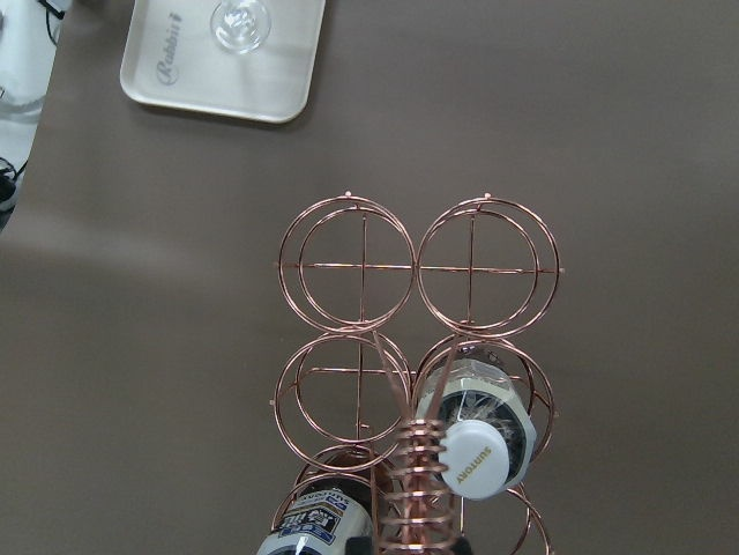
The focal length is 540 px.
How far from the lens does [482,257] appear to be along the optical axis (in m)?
0.569

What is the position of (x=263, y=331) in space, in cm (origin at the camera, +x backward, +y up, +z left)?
(-58.4, -5.5, 11.5)

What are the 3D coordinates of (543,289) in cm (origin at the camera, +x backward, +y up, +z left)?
(-56.0, -0.9, -18.1)

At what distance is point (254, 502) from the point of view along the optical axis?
571 mm

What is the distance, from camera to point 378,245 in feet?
1.903

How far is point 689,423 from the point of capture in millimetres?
536

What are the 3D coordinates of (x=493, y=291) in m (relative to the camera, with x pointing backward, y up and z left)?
(-0.565, -0.012, -0.130)

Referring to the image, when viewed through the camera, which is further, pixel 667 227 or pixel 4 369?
pixel 4 369

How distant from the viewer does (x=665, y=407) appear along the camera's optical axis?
1.770 feet

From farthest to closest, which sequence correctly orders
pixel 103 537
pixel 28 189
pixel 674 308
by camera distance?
pixel 28 189
pixel 103 537
pixel 674 308

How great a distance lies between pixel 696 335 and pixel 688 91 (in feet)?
0.835

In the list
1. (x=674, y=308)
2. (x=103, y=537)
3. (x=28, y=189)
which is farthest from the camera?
(x=28, y=189)

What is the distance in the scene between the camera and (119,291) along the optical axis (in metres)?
0.602

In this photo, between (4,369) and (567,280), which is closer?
(567,280)

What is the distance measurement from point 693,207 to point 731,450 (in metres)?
0.246

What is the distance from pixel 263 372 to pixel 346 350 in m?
0.094

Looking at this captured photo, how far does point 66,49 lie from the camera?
0.633 metres

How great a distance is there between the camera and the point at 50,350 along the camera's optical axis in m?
0.604

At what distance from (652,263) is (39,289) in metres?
0.670

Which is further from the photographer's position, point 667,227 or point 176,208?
point 176,208

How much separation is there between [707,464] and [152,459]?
0.574 metres

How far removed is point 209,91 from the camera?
24.05 inches

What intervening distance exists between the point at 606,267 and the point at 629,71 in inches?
8.33
